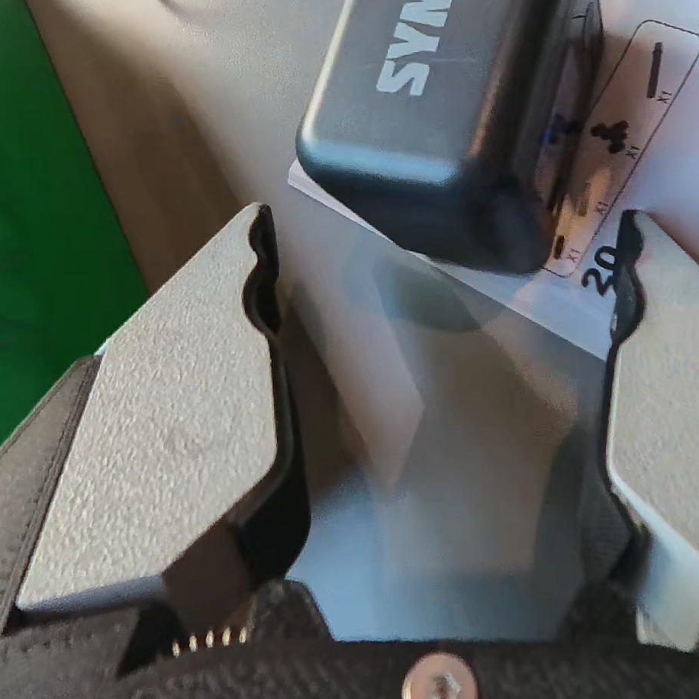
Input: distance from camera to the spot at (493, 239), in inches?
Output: Approx. 5.0 inches.
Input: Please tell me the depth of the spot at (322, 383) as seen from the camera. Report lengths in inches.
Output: Approx. 7.2 inches.
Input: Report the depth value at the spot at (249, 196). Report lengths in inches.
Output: Approx. 8.0 inches.
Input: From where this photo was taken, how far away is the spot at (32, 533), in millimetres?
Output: Approx. 76 millimetres.
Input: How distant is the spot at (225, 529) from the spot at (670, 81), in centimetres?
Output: Approx. 15.0 centimetres.
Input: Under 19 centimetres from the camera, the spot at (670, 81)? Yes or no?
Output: Yes.
